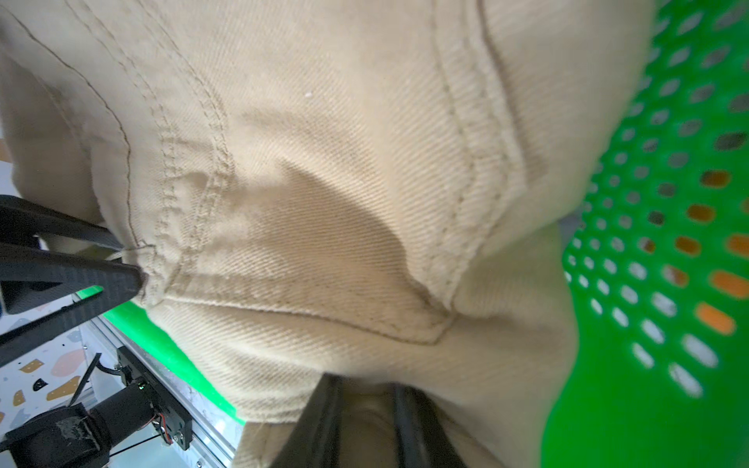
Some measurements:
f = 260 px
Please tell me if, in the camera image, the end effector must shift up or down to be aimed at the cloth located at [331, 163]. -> up
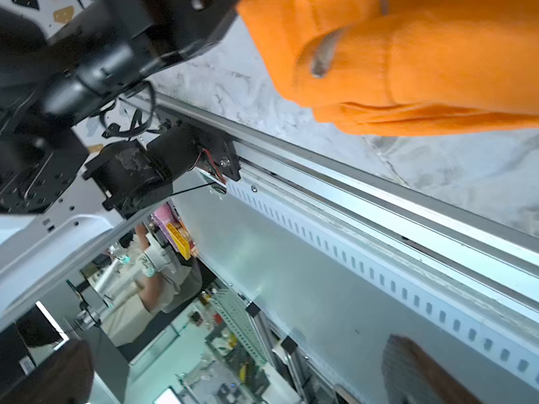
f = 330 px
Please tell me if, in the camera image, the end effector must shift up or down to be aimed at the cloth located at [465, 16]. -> up
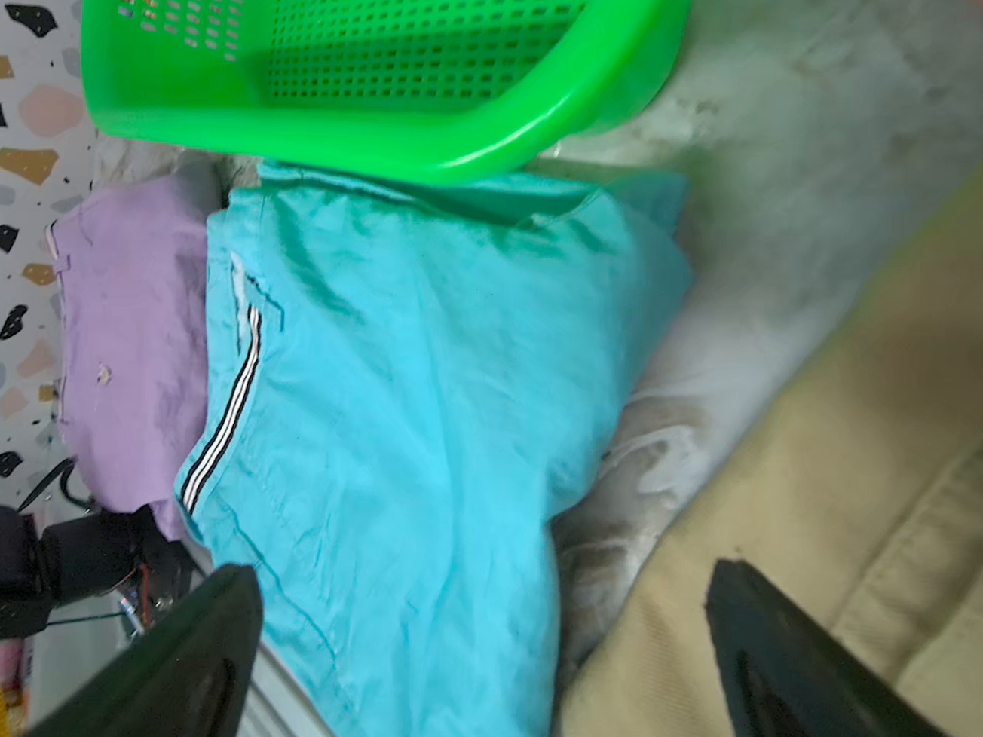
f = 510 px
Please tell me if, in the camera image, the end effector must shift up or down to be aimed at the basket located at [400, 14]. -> up
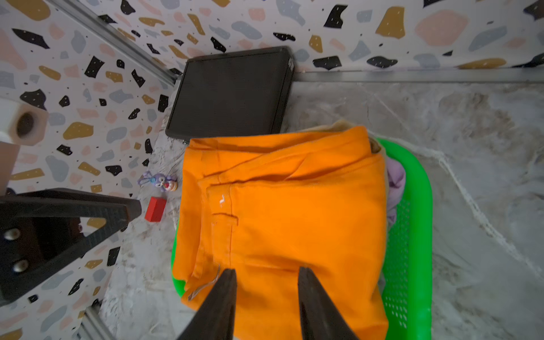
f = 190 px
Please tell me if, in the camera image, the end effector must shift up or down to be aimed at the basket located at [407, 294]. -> down
